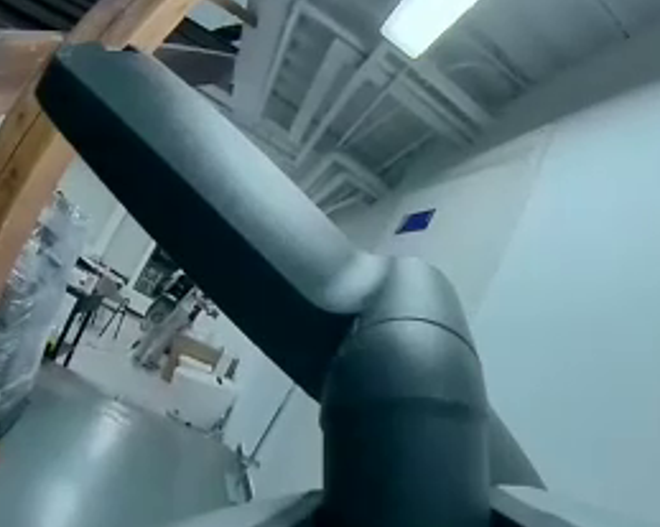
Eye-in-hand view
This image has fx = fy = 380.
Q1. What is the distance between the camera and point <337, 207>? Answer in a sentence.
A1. Measured from the camera, point <337, 207> is 11.3 ft away.

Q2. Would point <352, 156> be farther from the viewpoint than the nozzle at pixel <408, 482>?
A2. yes

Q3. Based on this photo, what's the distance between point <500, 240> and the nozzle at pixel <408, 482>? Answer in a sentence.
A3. Point <500, 240> and the nozzle at pixel <408, 482> are 3.9 ft apart.

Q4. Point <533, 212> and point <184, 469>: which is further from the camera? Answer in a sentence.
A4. Between point <533, 212> and point <184, 469>, the object deeper in the scene is point <184, 469>.

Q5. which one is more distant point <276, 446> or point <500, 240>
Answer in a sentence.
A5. Of point <276, 446> and point <500, 240>, the one farther from the camera is point <276, 446>.

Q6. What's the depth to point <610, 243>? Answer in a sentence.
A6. From the lens, point <610, 243> is about 2.4 ft away.

